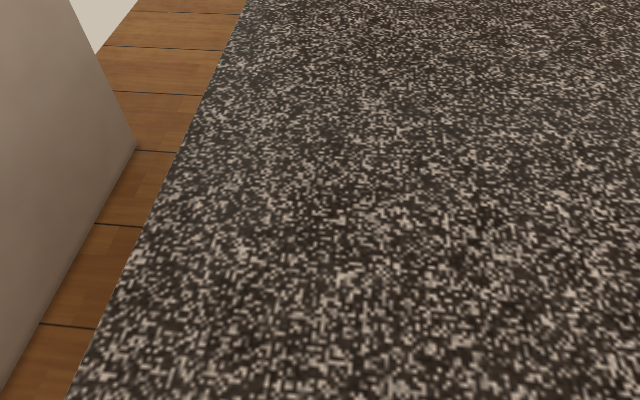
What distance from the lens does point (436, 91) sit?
0.559m

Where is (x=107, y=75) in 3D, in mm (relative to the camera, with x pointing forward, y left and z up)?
(2177, 1084, 635)

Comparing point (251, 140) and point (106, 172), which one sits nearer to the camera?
point (251, 140)

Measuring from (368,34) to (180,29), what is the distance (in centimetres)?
212.7

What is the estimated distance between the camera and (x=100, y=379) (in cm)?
33.7

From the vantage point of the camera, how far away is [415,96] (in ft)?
1.815

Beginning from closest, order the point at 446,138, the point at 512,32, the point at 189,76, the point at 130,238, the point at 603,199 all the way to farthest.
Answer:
the point at 603,199 → the point at 446,138 → the point at 512,32 → the point at 130,238 → the point at 189,76

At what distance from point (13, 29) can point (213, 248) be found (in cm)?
116.4

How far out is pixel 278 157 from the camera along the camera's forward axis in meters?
0.488

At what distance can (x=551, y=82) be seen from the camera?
1.857 ft

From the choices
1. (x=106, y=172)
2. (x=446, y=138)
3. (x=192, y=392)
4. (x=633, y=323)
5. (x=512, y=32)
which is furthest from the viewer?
(x=106, y=172)

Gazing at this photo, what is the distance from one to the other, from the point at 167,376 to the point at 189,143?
0.882ft

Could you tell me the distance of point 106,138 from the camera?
5.318 feet

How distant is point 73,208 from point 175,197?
122.3 cm

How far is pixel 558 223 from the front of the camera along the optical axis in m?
0.422

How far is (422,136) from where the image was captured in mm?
505

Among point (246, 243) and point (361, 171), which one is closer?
point (246, 243)

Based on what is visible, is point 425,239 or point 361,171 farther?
point 361,171

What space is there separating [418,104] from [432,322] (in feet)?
0.955

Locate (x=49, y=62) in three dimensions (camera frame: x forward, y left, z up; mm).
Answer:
(1301, 825, 419)

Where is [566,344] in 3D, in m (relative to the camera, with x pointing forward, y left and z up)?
(0.347, -0.200, -0.117)

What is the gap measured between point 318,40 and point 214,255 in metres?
0.389

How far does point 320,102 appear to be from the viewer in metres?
0.549
